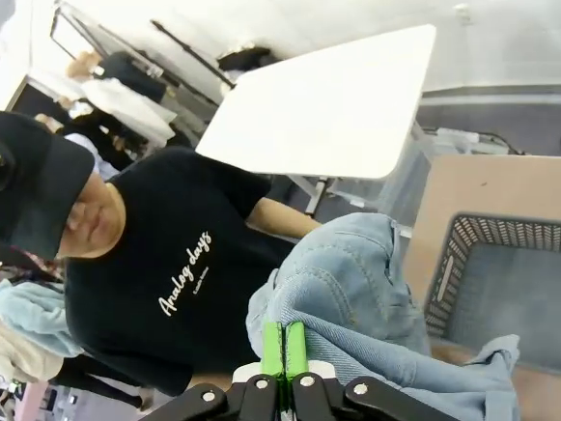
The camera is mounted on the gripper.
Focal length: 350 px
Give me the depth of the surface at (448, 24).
39.2 in
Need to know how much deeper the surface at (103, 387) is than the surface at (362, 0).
34.4 in
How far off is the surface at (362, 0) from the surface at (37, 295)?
80.4 in
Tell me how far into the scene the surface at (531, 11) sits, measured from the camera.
29.5 in
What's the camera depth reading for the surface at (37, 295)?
59.6 in
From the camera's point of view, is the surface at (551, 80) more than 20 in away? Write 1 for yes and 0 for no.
1
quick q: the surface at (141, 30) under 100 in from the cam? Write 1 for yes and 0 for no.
1
